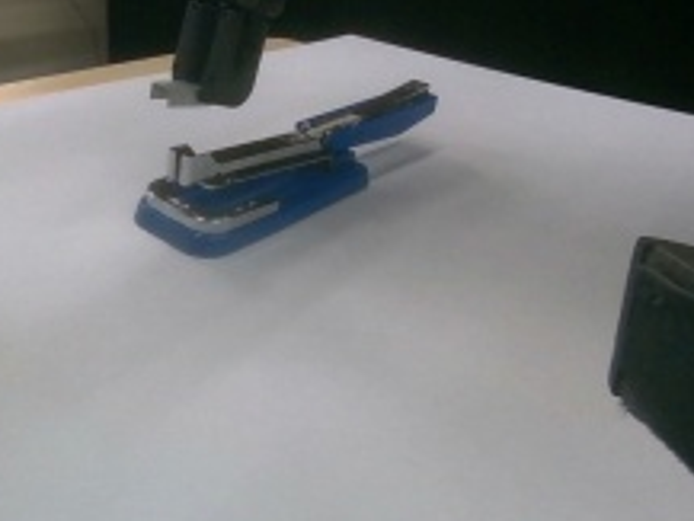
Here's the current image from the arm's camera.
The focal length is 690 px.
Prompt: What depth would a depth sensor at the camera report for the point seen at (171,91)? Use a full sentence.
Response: The distance between the lens and the point seen at (171,91) is 11.3 in.

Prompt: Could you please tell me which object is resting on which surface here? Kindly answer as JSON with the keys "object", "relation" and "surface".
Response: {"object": "blue stapler", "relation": "on", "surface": "white tabletop or sheet"}

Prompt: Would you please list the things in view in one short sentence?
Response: I can see an open blue stapler, a white surface, and two dark parts at the edges that look like gripper fingers.

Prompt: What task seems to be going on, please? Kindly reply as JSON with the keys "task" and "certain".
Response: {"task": "the gripper may be approaching an open stapler to close it or pick it up", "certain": false}

